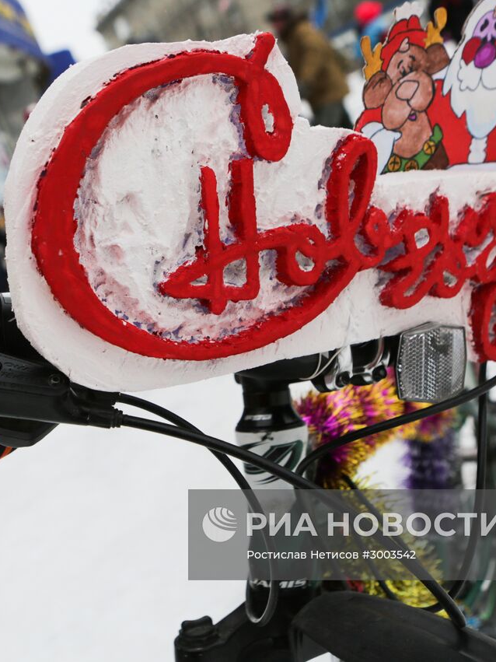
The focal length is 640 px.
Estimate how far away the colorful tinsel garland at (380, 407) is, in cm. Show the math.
Edges: (309, 446), (458, 410)
True size ≈ 25.6 cm
Apparent size = √((458 − 309)² + (446 − 410)²) = 153 px
Distance = focal length × true size ÷ apparent size = 640 × 25.6 ÷ 153 = 107.1 cm
